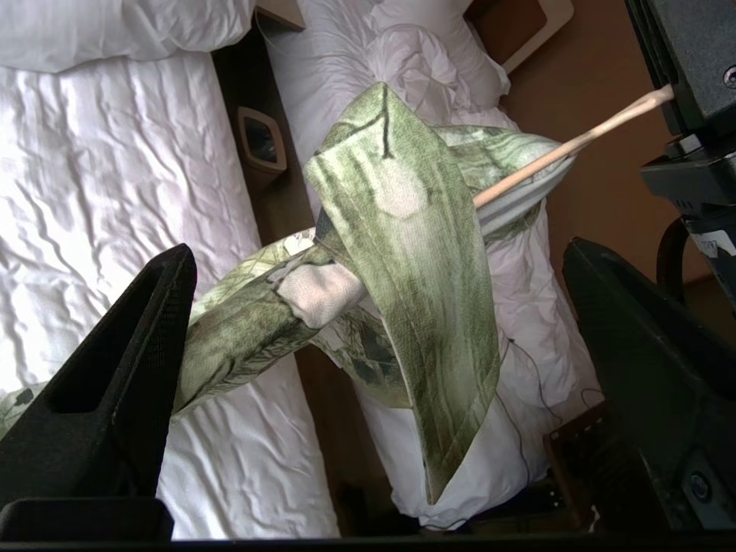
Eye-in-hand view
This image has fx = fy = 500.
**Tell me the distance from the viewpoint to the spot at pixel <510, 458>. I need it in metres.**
~1.326 metres

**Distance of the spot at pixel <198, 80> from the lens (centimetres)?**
~101.8 centimetres

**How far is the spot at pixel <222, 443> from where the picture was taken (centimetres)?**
~71.1 centimetres

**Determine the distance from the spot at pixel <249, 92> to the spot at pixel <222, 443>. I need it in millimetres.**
~1378 millimetres

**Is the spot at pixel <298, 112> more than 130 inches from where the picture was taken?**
Nope

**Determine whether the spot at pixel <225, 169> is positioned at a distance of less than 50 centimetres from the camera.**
Nope

